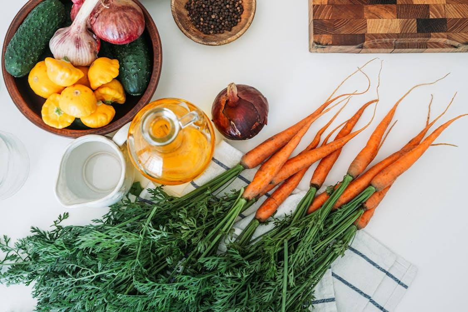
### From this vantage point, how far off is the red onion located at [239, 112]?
About 71.4 cm.

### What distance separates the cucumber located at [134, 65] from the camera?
I'd say 70.1 cm.

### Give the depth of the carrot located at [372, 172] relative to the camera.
Maybe 74.8 cm.

